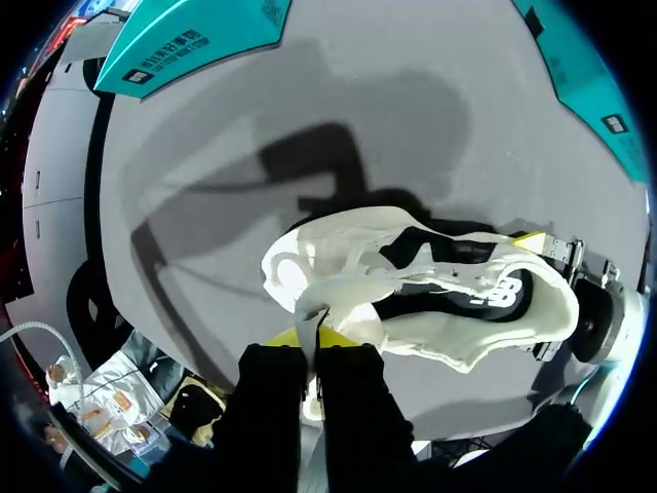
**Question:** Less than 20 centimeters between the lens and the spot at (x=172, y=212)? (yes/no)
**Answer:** no

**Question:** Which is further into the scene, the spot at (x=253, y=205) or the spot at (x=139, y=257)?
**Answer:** I'd go with the spot at (x=139, y=257).

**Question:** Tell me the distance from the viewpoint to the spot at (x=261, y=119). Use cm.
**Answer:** I'd say 21.9 centimeters.

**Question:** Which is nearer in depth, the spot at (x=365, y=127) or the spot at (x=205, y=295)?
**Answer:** The spot at (x=365, y=127) is closer.

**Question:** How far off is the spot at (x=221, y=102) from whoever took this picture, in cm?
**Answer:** The camera is 22.7 centimeters from the spot at (x=221, y=102).

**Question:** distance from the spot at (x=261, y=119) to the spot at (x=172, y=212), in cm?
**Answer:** It's about 20.3 centimeters.

